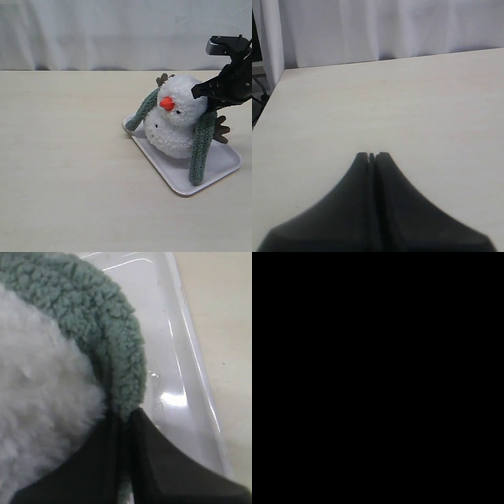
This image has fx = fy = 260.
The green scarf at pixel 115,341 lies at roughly 10.1 cm from the camera.
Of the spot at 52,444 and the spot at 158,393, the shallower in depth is the spot at 52,444.
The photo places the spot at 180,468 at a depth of 6.9 cm.
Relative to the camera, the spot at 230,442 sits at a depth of 23.1 cm.
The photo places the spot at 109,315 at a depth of 10.1 cm.
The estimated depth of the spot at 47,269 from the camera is 10.0 cm.
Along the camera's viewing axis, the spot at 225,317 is 23.6 cm out.
